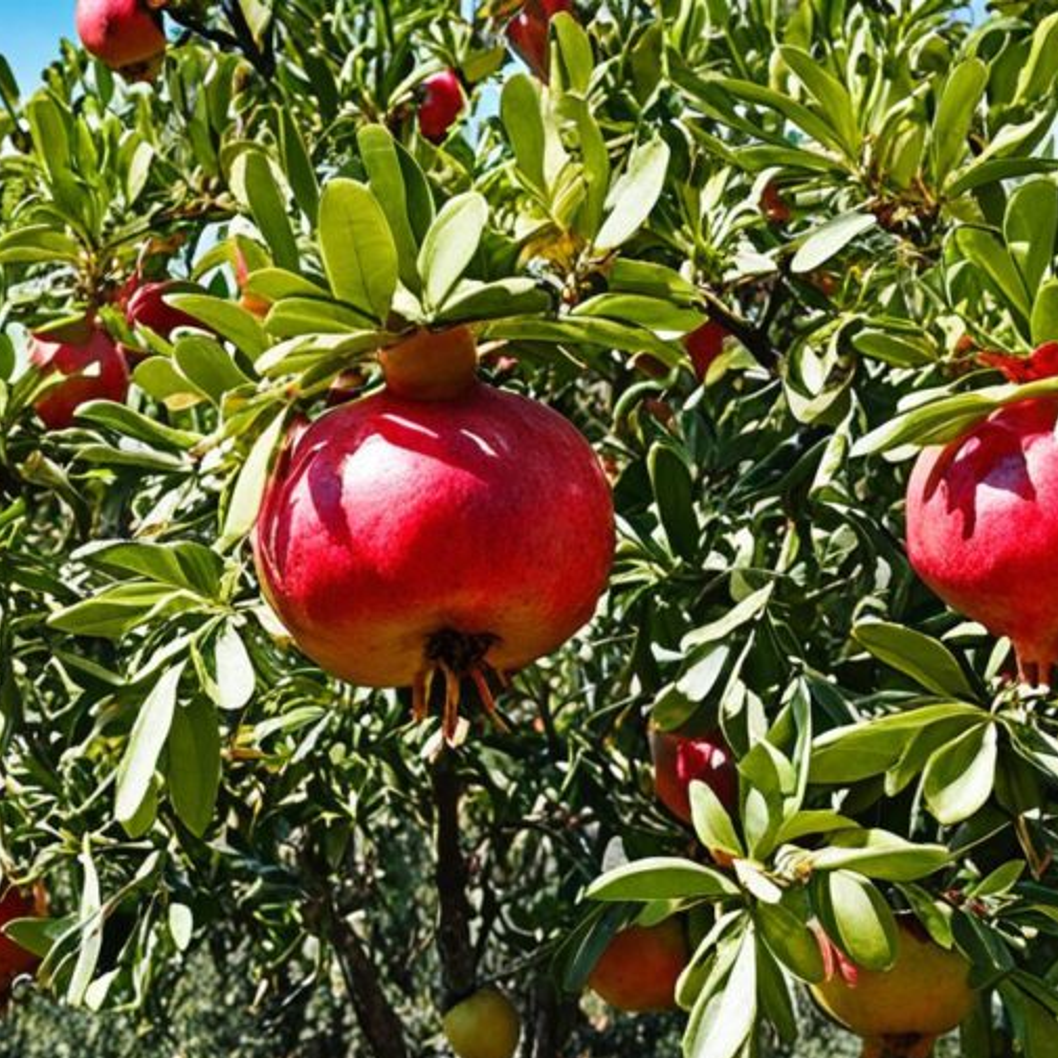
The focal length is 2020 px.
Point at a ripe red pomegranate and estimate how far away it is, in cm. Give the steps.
Location: (434, 531)
Edge pixels: (288, 625), (579, 436)
Apparent size = √((579 − 288)² + (625 − 436)²) = 347 px
Physical size ≈ 9.1 cm
Depth = focal length × physical size ÷ apparent size = 2020 × 9.1 ÷ 347 = 53.0 cm
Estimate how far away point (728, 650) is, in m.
0.740
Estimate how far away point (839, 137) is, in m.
0.737
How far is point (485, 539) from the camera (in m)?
0.520
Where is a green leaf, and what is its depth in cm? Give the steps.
Location: (147, 746)
Edge pixels: (120, 822), (174, 665)
Apparent size = √((174 − 120)² + (822 − 665)²) = 166 px
Physical size ≈ 4.9 cm
Depth = focal length × physical size ÷ apparent size = 2020 × 4.9 ÷ 166 = 59.6 cm
